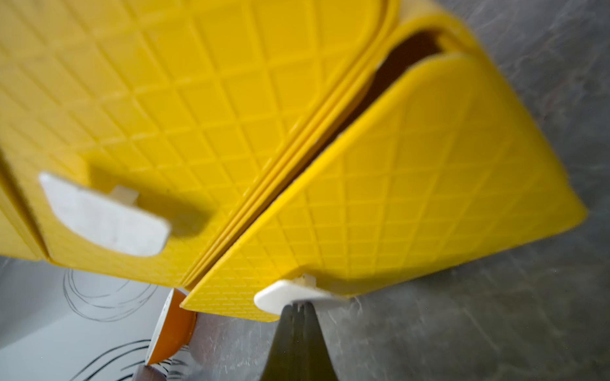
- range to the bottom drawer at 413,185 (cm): 5
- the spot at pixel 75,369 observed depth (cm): 43
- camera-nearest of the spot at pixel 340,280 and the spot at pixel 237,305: spot at pixel 340,280
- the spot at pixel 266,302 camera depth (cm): 10
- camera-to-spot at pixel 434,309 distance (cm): 9
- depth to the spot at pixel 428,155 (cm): 5
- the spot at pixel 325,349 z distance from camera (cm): 7
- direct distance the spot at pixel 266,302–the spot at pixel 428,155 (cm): 9
